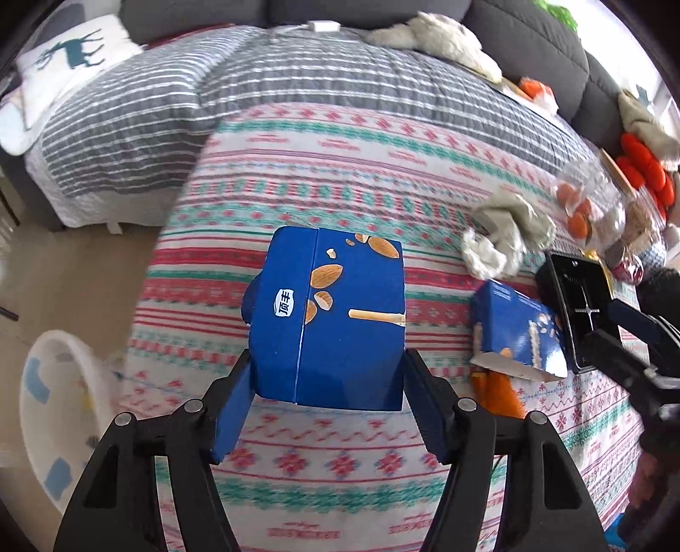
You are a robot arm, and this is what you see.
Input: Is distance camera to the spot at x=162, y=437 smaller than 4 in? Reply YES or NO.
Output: YES
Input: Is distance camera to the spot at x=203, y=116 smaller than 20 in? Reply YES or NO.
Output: YES
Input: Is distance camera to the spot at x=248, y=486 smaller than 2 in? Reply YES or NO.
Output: NO
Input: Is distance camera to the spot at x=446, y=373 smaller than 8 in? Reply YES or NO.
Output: YES
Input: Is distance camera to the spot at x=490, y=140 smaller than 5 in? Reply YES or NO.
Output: NO
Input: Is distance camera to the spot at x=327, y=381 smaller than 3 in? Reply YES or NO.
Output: NO
